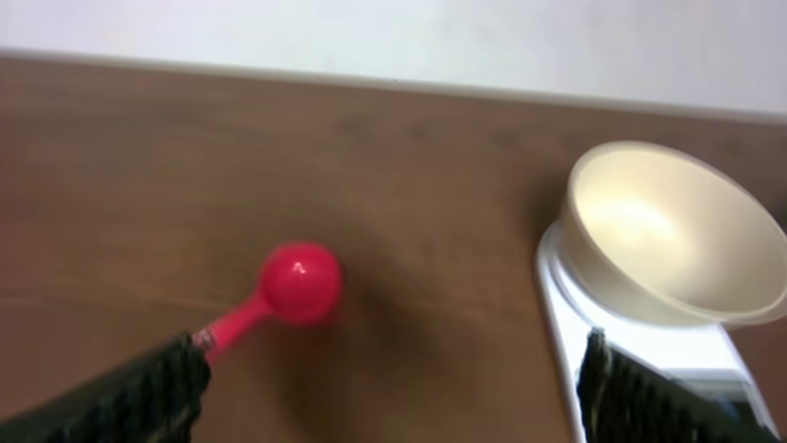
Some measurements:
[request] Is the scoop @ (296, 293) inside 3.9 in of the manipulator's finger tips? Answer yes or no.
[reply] No.
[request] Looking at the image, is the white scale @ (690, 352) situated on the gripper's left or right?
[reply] Right.
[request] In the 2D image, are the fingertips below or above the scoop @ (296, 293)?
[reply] Below.
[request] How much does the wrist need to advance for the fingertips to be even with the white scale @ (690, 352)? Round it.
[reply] About 7 in.
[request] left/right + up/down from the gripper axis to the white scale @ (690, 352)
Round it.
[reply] Right: 9 in, down: 7 in.
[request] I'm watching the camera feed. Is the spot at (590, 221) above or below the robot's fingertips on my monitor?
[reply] Above.
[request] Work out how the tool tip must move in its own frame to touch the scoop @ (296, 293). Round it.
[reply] Left: 3 in, down: 5 in, forward: 8 in.
